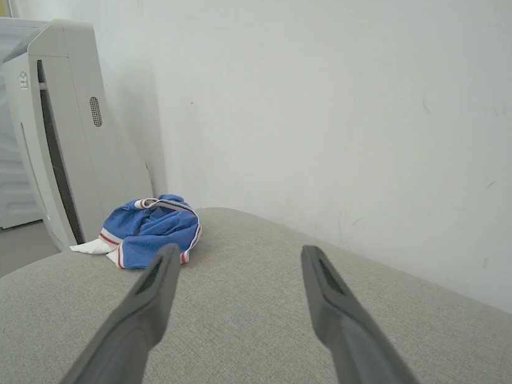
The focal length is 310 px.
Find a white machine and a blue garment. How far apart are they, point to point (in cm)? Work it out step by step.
White machine: at (88, 176), depth ≈ 96.3 cm
Blue garment: at (154, 223), depth ≈ 45.0 cm
Gap in the image plane ≈ 38.1 cm
Depth gap = 96.3 − 45.0 = 51.3 cm
Distance = √(gap in the image plane² + depth gap²) = √(38.1² + 51.3²) = 63.9 cm
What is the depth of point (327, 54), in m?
0.582
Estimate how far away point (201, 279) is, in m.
0.398
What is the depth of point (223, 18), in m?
0.744
